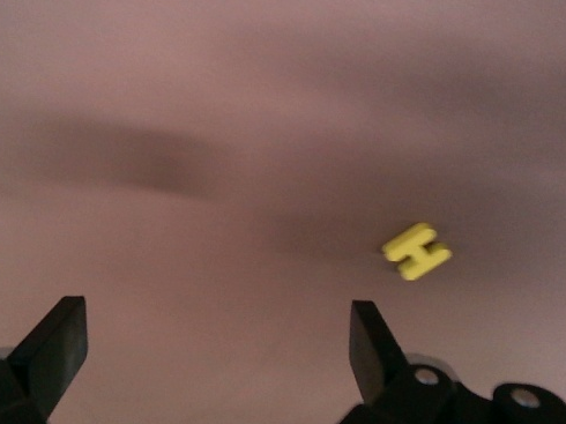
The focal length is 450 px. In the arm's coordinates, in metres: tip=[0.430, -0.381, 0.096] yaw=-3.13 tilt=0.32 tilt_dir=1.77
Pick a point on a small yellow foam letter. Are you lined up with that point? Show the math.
Small yellow foam letter: at (414, 246)
Going straight down, the gripper lands at: (217, 191)
Offset right in the image ≈ 0.119 m
Offset up in the image ≈ -0.040 m
Image right, in the arm's axes = (cos(yaw), sin(yaw)) = (cos(-3.13), sin(-3.13)) = (-1.000, -0.012)
Image up, in the arm's axes = (-sin(yaw), cos(yaw)) = (0.012, -1.000)
Move = offset right * image right + offset up * image up = 0.119 * (-1.000, -0.012) + (-0.040) * (0.012, -1.000) = (-0.119, 0.039) m
New position = tip + move = (0.430, -0.381) + (-0.119, 0.039) = (0.311, -0.342) m
Distance to move = sqrt((-0.119)^2 + 0.039^2) = 0.125 m
Lined up (within 0.02 m)? 0.125 >= 0.02, so no
